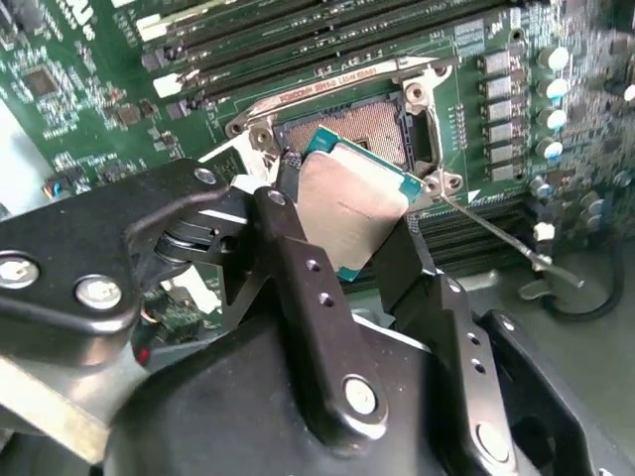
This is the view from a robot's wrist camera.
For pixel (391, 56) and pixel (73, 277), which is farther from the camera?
Pixel (391, 56).

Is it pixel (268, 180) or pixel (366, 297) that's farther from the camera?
Pixel (366, 297).

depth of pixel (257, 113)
17.4 centimetres.

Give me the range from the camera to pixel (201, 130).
18.3 centimetres.

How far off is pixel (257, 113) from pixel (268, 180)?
3.1 centimetres.

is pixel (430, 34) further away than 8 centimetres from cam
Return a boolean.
True

